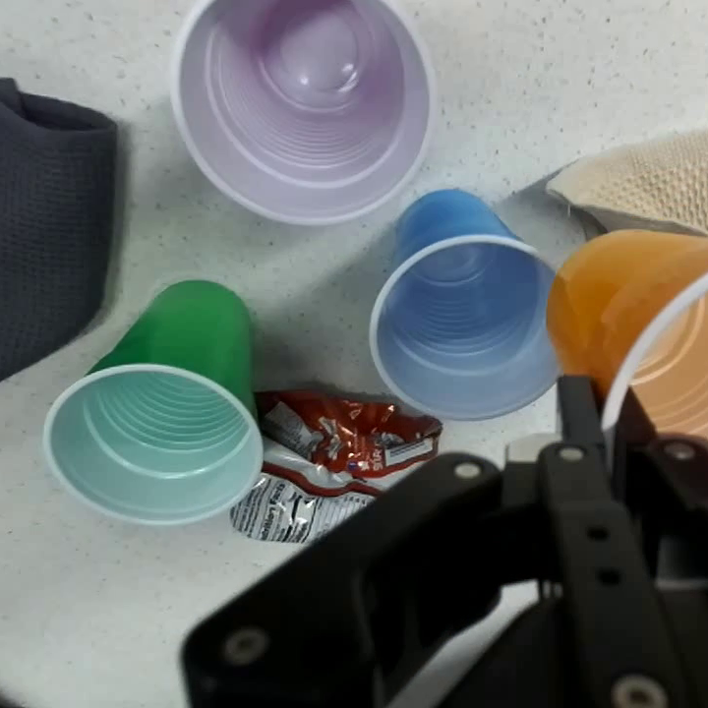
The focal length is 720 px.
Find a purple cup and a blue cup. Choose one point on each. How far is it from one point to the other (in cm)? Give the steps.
Purple cup: pixel (302, 96), depth ~ 36.1 cm
Blue cup: pixel (459, 337), depth ~ 36.8 cm
Gap across the image ~ 14.4 cm
Depth gap = 36.8 - 36.1 = 0.7 cm
Straight-line distance = sqrt(gap across the image**2 + depth gap**2) = sqrt(14.4**2 + 0.7**2) = 14.4 cm
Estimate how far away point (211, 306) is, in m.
0.377
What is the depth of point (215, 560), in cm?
52.6
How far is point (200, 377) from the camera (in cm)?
30.5
